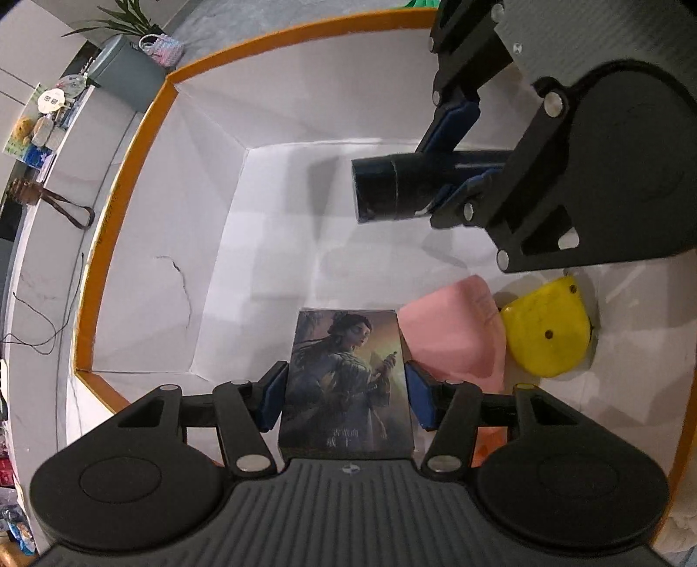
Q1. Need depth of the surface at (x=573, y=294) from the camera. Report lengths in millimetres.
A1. 138

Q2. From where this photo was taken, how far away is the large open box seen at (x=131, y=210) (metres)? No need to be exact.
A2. 0.18

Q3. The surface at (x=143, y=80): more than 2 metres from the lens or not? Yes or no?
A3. No.

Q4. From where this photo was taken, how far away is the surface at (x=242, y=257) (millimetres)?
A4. 224

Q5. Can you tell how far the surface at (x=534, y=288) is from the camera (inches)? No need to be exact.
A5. 6

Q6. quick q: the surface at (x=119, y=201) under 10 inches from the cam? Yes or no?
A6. Yes.

